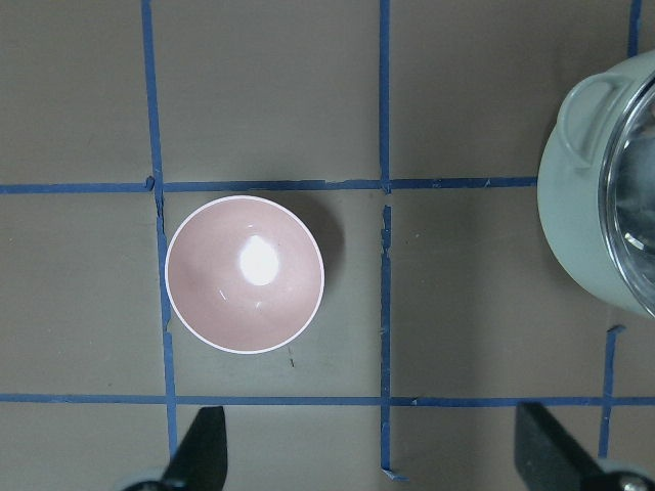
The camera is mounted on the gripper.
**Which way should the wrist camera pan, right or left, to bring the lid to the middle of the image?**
right

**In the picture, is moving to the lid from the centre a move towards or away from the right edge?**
towards

